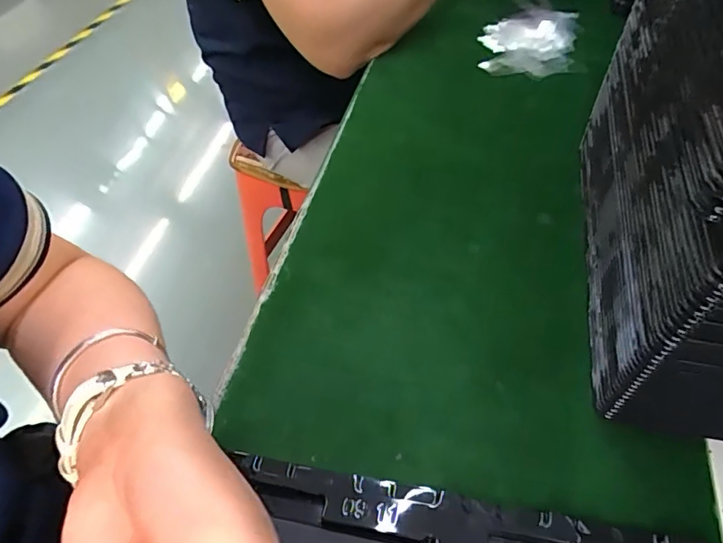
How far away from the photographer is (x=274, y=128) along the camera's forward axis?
2.604 feet

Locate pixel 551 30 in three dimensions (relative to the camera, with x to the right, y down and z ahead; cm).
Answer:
(22.5, -28.4, 59.1)

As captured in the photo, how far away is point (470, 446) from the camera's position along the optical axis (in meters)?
0.29

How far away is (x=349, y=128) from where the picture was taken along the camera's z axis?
1.621ft

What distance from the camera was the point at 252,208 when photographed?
1.02 m

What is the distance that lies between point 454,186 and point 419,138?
0.07 metres

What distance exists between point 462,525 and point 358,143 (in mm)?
338

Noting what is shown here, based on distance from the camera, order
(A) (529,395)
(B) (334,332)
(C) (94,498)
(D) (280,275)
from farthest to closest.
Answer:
(D) (280,275) > (B) (334,332) > (A) (529,395) > (C) (94,498)

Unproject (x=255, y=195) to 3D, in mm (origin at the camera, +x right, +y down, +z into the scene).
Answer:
(-199, -142, 978)

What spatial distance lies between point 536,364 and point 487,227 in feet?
0.39

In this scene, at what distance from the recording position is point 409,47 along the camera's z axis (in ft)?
1.91

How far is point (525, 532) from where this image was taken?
24.2 centimetres

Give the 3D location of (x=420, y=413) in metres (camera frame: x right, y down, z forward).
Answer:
(0.037, 0.089, 0.305)

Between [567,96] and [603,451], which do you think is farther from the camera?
[567,96]

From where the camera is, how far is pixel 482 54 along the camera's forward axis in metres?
0.58

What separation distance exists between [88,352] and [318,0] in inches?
17.71

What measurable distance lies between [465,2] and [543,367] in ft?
2.02

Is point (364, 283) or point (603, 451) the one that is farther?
point (364, 283)

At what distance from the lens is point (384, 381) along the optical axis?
1.047ft

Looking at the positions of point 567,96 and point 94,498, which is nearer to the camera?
point 94,498

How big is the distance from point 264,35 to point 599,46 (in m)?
0.41

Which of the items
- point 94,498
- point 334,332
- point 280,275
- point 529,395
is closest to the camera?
point 94,498

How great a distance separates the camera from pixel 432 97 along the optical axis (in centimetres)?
53.6
